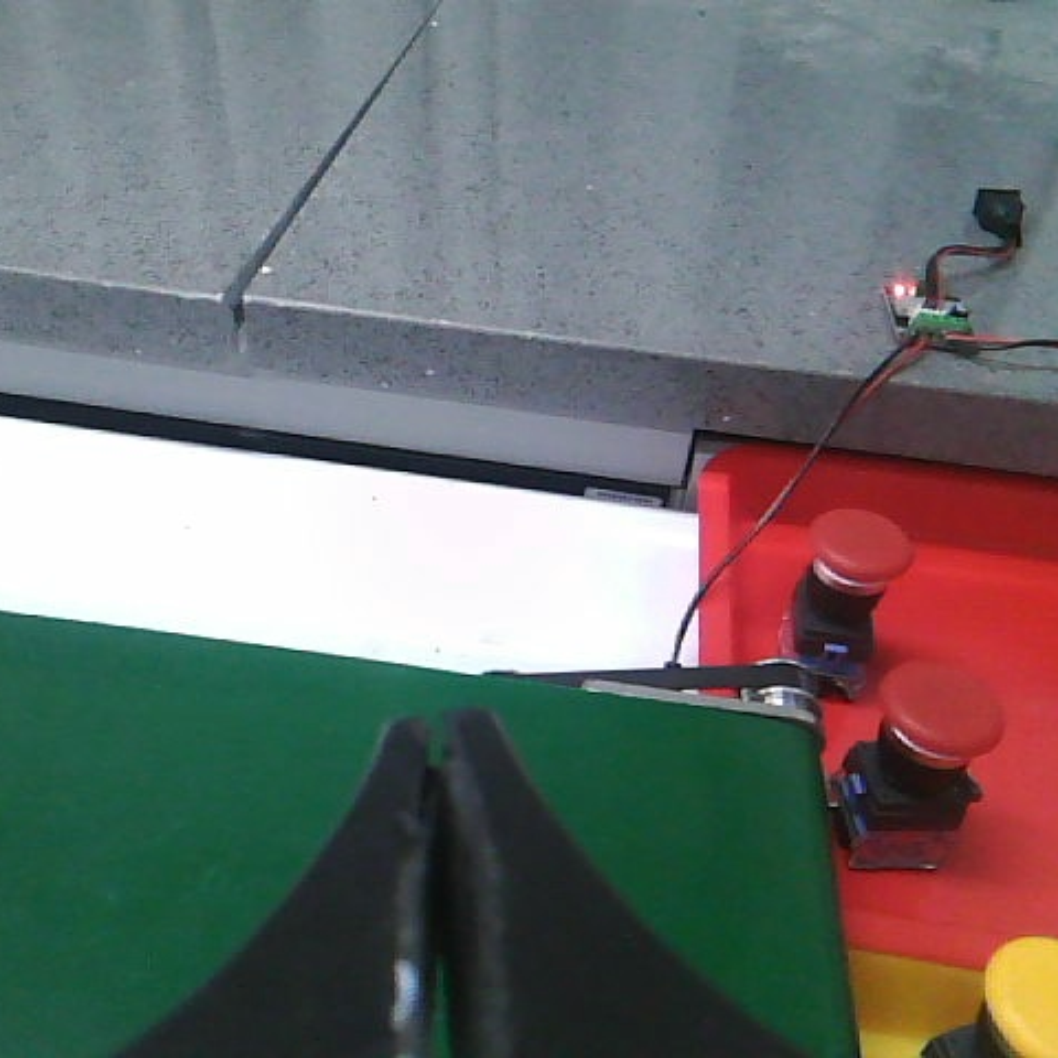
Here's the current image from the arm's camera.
Query: Could you tell me the width of the red button at <862, 545>?
Result: 35mm
Query: Camera-to-red tray at <1023, 589> range?
Result: 502mm
